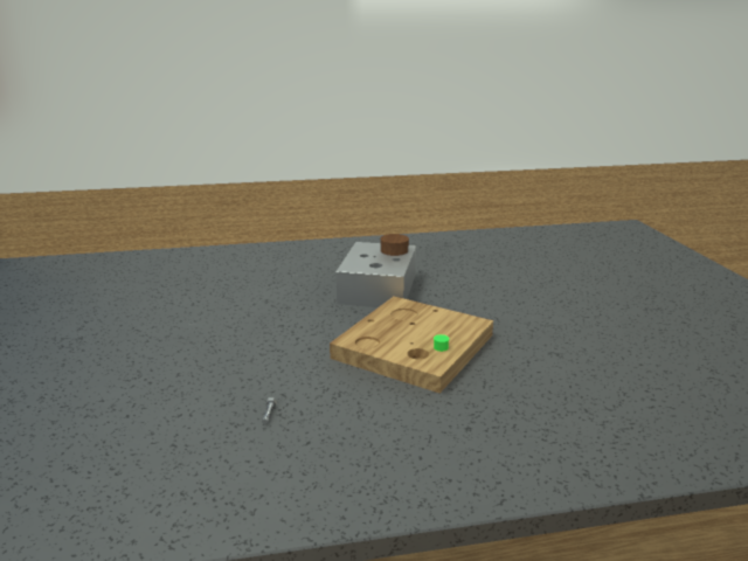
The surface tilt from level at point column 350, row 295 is 90°.
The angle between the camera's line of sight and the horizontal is 23°.
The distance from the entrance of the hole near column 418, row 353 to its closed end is 0.016 meters.
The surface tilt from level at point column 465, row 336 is 0°.
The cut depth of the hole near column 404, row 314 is 0.003 meters.
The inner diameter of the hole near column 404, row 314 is 0.044 meters.
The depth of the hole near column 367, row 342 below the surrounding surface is 0.004 meters.
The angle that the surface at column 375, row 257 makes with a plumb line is 88°.
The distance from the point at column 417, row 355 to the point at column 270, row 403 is 0.230 meters.
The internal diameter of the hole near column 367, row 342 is 0.037 meters.
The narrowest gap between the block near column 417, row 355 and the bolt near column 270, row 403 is 0.137 meters.
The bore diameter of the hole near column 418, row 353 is 0.032 meters.
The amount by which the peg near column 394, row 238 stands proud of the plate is 0.025 meters.
